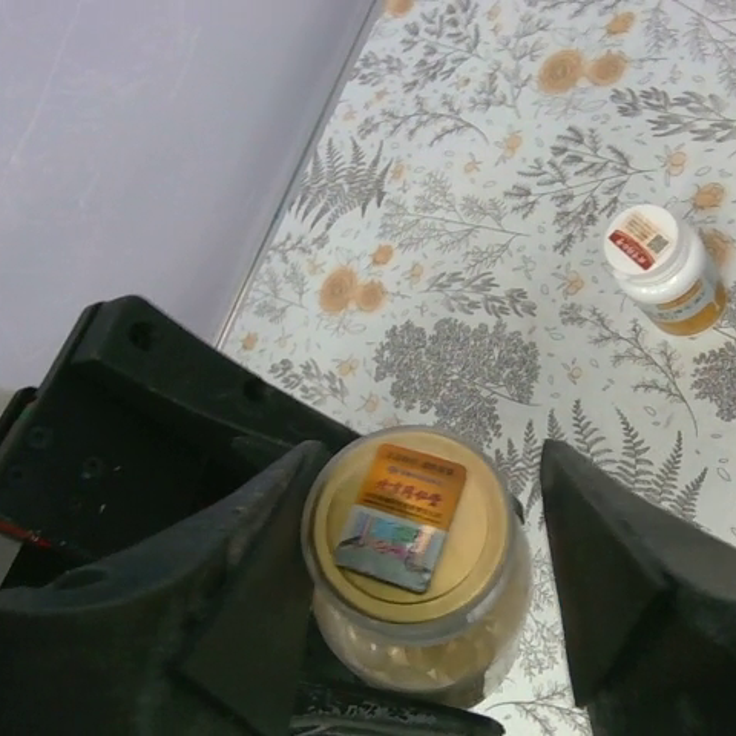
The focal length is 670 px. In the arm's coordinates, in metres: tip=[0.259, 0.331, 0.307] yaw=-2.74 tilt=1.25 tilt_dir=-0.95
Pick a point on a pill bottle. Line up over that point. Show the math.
Pill bottle: pixel (653, 252)
Going straight down, the gripper lands at: (433, 456)
Gap right in the image ≈ 0.006 m
Gap up in the image ≈ 0.134 m
Image right, in the arm's axes = (cos(yaw), sin(yaw)) = (cos(-2.74), sin(-2.74)) = (-0.920, -0.391)
Image up, in the arm's axes = (-sin(yaw), cos(yaw)) = (0.391, -0.920)
Move = gap right · image right + gap up · image up = 0.006 · (-0.920, -0.391) + 0.134 · (0.391, -0.920) = (0.047, -0.126) m
Target = tip + move = (0.259, 0.331) + (0.047, -0.126) = (0.306, 0.205) m
Distance to move = √(0.047² + (-0.126)²) = 0.134 m
Already lined up (within 0.02 m)? 0.134 ≥ 0.02, so no
